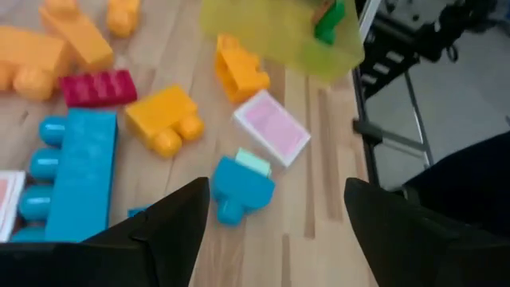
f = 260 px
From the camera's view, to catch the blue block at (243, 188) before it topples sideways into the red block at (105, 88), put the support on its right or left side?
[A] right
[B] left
[B]
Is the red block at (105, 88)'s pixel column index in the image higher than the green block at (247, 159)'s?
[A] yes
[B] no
[B]
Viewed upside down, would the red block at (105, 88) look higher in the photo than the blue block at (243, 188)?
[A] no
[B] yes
[A]
